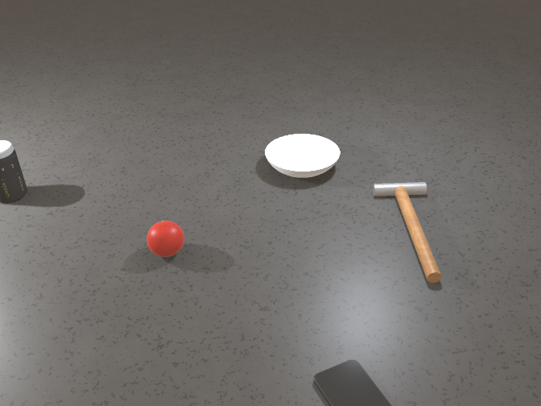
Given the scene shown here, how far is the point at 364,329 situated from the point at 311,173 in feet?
1.401

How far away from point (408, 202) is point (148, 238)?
521 mm

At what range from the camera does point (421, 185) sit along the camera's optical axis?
122.5 cm

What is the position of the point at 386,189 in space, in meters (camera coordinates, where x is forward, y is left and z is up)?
(1.222, -0.244, 0.028)

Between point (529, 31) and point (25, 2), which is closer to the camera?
point (529, 31)

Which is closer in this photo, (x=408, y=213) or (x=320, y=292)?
(x=320, y=292)

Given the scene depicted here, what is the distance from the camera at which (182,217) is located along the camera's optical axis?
1.187 m

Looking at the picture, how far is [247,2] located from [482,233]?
169.4cm

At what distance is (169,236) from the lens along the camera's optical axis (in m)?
1.049

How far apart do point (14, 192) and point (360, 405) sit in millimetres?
853

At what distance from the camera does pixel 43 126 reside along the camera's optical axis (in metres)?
1.536

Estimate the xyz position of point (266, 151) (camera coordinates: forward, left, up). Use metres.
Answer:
(1.320, 0.010, 0.119)

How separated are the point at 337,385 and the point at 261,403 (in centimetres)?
11.3

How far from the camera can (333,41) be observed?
6.680 feet

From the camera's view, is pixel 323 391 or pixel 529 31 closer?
pixel 323 391

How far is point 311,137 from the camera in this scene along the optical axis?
54.36 inches

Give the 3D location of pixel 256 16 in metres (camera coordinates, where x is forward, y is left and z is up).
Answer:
(2.290, 0.056, 0.740)

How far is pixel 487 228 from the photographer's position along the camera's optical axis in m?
1.140

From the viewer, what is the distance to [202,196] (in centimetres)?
125.1

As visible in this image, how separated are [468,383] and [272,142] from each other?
713 mm

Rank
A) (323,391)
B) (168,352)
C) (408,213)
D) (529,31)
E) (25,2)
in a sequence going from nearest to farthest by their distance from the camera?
(323,391) < (168,352) < (408,213) < (529,31) < (25,2)

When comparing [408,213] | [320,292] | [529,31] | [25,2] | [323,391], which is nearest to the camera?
[323,391]

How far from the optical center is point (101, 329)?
3.075ft
